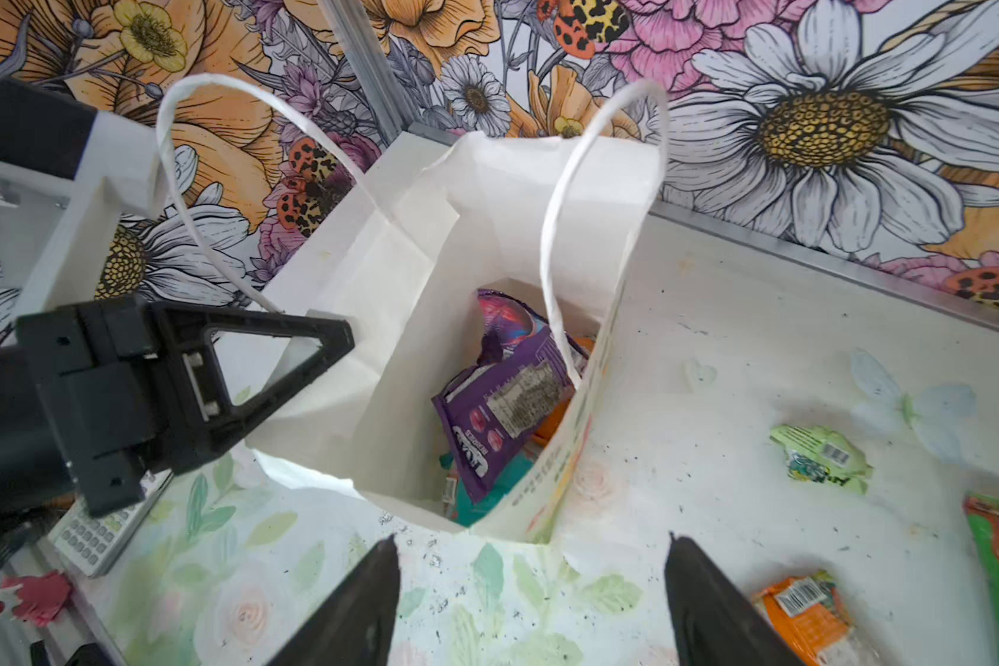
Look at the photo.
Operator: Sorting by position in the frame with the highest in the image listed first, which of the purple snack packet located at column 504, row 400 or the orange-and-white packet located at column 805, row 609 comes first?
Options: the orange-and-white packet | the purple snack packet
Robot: the purple snack packet
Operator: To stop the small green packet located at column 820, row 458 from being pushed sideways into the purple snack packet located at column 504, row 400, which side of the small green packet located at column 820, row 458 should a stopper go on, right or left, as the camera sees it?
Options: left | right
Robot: left
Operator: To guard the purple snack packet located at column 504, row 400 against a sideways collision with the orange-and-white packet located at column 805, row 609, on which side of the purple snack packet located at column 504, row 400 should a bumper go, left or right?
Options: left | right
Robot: right
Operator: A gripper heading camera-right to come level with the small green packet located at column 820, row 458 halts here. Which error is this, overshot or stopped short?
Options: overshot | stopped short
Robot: stopped short
